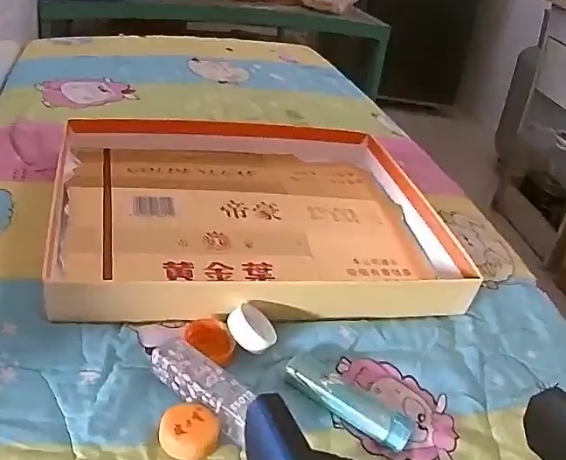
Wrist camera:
the orange cap located at column 210, row 338 depth ... 303 mm
the shallow cardboard tray located at column 261, row 294 depth beyond the orange lid located at column 189, row 430 ... 76 mm
the point at column 438, row 317 depth (from camera) ... 385 mm
the point at column 270, row 363 depth ... 313 mm
the point at column 438, row 347 distance to camera ... 356 mm
sensor-to-teal lighter located at column 348, row 402 distance ... 288 mm
estimated depth of the point at column 415, row 41 ... 2274 mm
